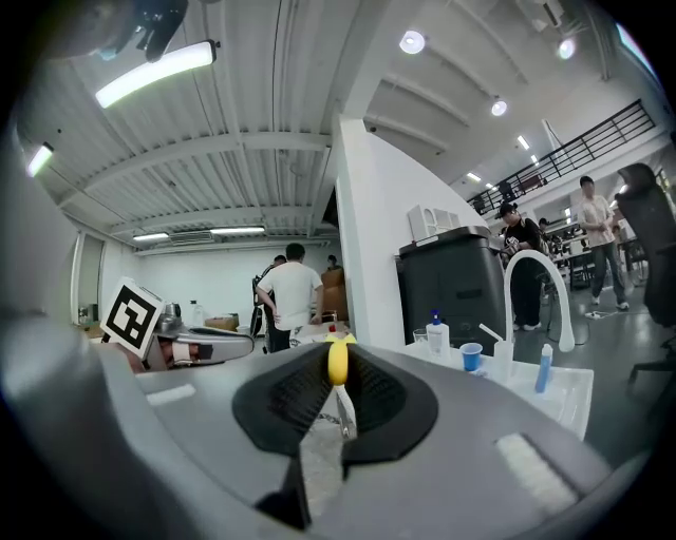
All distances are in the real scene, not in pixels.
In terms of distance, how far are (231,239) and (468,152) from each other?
7612mm

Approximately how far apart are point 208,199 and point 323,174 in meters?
2.17

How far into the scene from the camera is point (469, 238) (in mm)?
645

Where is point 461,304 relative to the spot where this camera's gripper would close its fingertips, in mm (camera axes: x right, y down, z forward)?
(594, 148, 552)

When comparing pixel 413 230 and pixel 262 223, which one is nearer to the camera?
pixel 413 230

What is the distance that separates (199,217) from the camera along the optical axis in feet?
8.09

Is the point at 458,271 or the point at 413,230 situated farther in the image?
the point at 413,230

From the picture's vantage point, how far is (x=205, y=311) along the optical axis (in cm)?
317.9

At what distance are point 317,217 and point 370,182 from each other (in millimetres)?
2266

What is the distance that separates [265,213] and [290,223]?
0.79m

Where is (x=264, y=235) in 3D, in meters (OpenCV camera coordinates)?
(-2.007, -0.727, 3.922)

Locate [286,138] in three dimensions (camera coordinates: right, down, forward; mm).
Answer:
(-582, -1342, 1405)

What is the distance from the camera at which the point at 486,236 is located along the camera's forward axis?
2.041 feet

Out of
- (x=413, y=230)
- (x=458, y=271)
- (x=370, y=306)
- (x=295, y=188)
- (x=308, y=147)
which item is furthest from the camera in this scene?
(x=295, y=188)

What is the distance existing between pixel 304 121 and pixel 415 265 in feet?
5.95

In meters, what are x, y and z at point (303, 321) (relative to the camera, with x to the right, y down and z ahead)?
(-0.366, 0.571, 1.492)

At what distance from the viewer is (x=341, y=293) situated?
194.8 centimetres

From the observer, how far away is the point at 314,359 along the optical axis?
81mm

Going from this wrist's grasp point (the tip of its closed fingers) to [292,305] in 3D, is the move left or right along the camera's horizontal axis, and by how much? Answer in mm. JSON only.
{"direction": "left", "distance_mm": 466}

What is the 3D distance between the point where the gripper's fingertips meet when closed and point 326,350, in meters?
0.01

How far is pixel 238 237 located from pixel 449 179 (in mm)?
6901

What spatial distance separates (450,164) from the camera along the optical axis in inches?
171.45

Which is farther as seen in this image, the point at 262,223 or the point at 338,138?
the point at 262,223

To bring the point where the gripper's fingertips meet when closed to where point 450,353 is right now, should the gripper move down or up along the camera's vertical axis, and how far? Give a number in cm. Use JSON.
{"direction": "down", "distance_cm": 30.1}

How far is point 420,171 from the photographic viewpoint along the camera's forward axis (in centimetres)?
261.0

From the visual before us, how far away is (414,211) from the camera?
7.049ft

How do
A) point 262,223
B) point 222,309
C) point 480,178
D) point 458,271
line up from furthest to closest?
point 480,178 > point 222,309 > point 262,223 > point 458,271
